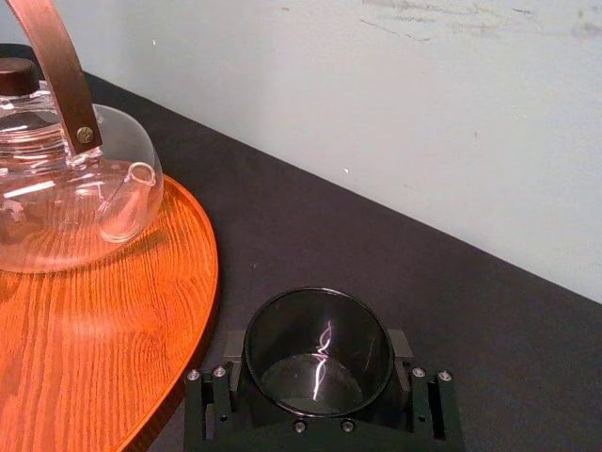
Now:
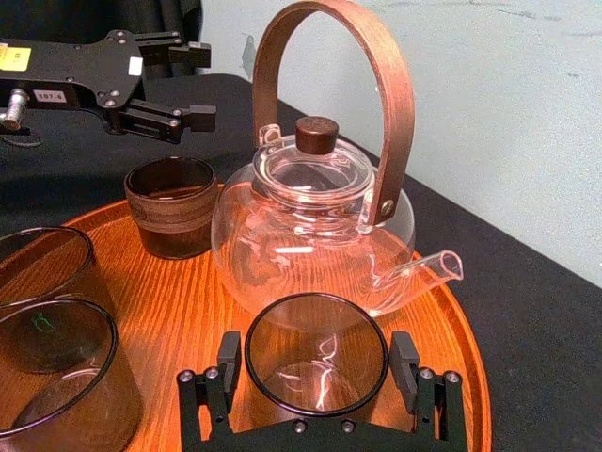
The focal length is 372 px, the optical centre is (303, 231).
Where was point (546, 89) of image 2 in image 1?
[273, 25]
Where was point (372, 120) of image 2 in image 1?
[160, 73]
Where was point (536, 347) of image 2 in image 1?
[281, 242]
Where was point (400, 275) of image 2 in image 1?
[125, 197]
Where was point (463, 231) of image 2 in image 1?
[241, 163]
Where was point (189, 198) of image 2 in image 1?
out of view
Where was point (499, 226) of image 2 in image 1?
[276, 155]
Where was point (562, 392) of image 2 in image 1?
[293, 270]
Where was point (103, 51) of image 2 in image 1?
out of view
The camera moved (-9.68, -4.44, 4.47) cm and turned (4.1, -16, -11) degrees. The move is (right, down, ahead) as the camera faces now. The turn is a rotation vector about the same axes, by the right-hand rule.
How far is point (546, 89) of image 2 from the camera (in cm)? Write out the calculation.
Same point in image 1: (273, 25)
Lens distortion: small
Without the rotation = (273, 25) rotated by (-4.1, 16, 11) degrees = (414, 61)
Parallax in x = 414 - 546 = -132 px
Pixels from centre = 414 - 303 = 111 px
Depth = (focal length × move right - pixels from centre × move ahead) / parallax = (372 × (-9.68) - 111 × 4.47) / (-132) = (-3600.96 - 496.17) / (-132) = -4097.13 / (-132) = 31.0 cm
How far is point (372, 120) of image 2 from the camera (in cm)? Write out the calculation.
Same point in image 1: (160, 73)
Lens distortion: small
Without the rotation = (160, 73) rotated by (-4.1, 16, 11) degrees = (299, 98)
Parallax in x = 299 - 372 = -73 px
Pixels from centre = 299 - 303 = -4 px
Depth = (focal length × move right - pixels from centre × move ahead) / parallax = (372 × (-9.68) - (-4) × 4.47) / (-73) = (-3600.96 - (-17.88)) / (-73) = -3583.08 / (-73) = 49.1 cm
